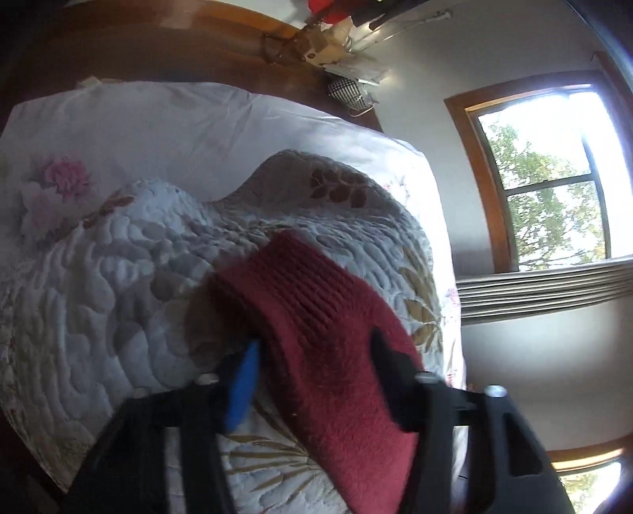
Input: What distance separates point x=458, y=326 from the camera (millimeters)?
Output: 1045 mm, roughly.
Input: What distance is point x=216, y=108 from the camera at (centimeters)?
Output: Estimated at 32.6 cm.
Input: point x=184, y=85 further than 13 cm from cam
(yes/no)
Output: yes
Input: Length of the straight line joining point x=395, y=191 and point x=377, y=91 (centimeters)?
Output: About 159.9 cm apart.
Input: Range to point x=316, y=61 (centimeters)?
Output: Maybe 140.6 cm.
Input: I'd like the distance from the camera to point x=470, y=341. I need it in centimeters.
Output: Close to 162.0 cm.
